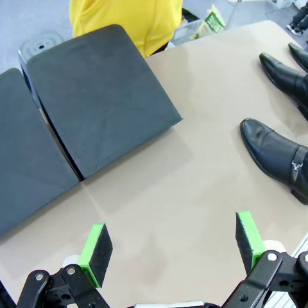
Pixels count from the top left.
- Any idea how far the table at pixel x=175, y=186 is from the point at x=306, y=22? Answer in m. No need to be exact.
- 3.28 m.
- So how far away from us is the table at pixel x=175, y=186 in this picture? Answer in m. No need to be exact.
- 0.45 m.
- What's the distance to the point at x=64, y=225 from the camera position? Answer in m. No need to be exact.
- 0.39 m.
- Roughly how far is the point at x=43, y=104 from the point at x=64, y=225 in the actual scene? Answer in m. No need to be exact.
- 0.22 m.
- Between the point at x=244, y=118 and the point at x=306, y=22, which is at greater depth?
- The point at x=306, y=22.
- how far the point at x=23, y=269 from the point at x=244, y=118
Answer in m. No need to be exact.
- 0.59 m.
